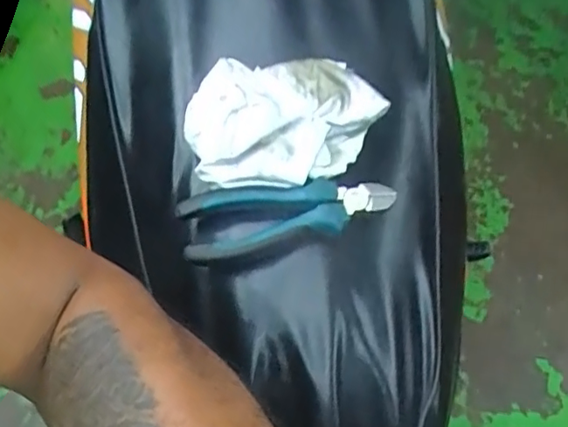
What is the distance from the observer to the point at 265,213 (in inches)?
16.08

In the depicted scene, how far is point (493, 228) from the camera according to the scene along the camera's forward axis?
5.210ft

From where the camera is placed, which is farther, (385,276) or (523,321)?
(523,321)

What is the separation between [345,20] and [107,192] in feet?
0.958

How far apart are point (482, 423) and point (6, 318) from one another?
1247 mm

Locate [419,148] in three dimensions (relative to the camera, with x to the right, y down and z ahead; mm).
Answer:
(115, -55, 487)

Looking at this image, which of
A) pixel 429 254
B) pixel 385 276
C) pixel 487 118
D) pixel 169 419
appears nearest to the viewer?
pixel 169 419

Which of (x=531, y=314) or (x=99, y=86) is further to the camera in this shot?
(x=531, y=314)

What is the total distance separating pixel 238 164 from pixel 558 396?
1.218 m

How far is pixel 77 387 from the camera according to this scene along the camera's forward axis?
0.854 ft

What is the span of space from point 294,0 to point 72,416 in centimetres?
40.1

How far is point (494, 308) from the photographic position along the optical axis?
145.0 centimetres

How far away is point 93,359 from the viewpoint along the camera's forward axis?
0.853 ft

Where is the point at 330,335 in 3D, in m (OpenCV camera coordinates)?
(0.031, 0.082, 0.385)

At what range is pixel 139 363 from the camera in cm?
25.6

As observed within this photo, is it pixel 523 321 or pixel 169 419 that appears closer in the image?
pixel 169 419

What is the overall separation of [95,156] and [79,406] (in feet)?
0.946

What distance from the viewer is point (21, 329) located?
27.1cm

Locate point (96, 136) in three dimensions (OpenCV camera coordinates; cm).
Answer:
(-16.2, -6.7, 49.8)

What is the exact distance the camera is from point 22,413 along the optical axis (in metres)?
1.205

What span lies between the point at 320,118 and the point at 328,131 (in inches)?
0.51

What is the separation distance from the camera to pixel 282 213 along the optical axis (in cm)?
40.6

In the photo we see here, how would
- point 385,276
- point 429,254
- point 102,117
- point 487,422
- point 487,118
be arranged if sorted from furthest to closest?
1. point 487,118
2. point 487,422
3. point 102,117
4. point 429,254
5. point 385,276
